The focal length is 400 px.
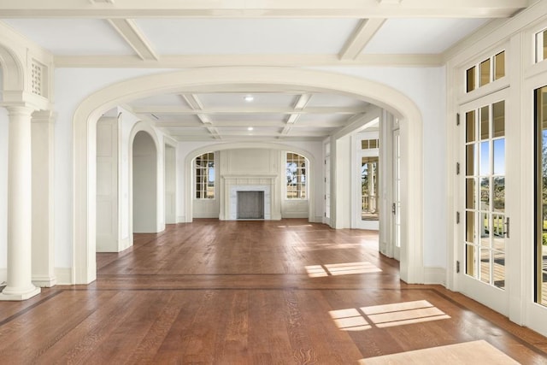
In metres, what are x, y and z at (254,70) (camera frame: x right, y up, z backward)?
(-0.25, 1.43, -5.14)

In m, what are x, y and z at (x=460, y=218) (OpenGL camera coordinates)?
(2.23, -0.43, -4.81)

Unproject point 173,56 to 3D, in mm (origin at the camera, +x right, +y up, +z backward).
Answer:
(-1281, 1602, -5129)

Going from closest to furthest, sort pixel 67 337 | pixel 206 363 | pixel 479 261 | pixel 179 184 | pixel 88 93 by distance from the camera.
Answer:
pixel 206 363
pixel 67 337
pixel 479 261
pixel 88 93
pixel 179 184

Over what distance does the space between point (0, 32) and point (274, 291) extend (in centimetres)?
407

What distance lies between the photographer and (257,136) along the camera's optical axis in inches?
510

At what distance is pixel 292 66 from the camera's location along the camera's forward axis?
17.0 feet

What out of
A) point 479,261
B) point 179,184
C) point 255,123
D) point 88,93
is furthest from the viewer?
point 179,184

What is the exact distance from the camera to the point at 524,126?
3.62 meters

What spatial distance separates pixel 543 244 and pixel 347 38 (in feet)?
9.32

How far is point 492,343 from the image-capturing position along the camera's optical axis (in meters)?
3.25

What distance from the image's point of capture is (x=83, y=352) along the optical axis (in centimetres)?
309

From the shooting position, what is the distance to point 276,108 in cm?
839

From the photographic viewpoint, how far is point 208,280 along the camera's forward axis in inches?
213

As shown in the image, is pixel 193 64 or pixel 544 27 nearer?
pixel 544 27

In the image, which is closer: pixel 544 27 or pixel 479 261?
pixel 544 27

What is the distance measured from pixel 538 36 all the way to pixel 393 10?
1.29 m

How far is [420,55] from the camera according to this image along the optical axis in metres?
5.13

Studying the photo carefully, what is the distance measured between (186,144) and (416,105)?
1010 centimetres

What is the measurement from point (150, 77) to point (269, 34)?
1.77 meters

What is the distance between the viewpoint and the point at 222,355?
3027mm

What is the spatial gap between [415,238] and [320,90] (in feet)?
7.57
